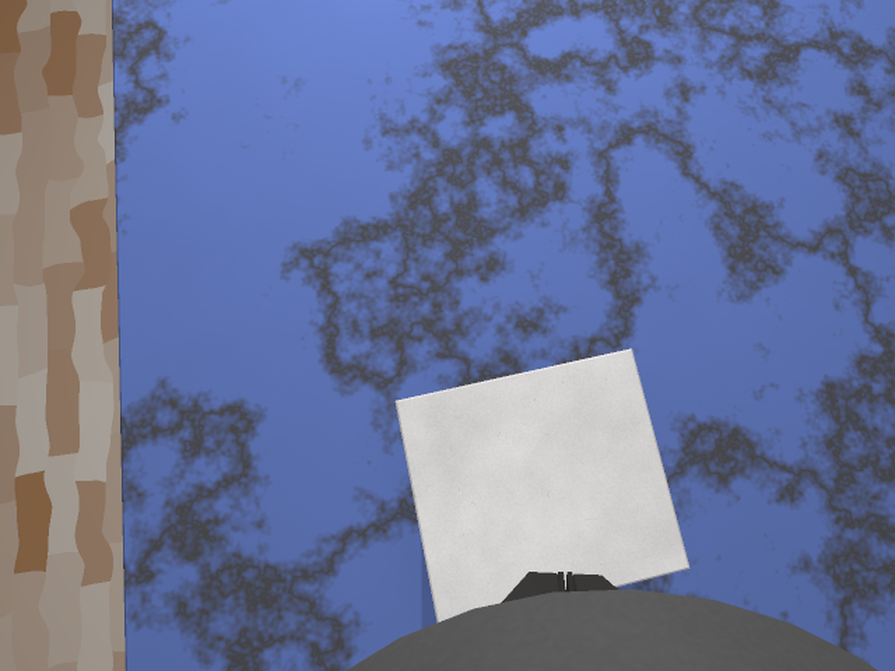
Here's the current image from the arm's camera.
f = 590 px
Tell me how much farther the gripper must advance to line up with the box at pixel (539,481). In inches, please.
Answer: I'd say 3.9 in.
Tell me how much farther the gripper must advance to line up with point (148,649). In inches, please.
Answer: I'd say 5.8 in.
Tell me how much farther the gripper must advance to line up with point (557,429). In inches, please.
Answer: I'd say 4.2 in.
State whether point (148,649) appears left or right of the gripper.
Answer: It's left for point (148,649).
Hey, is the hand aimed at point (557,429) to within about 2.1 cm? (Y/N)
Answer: Y
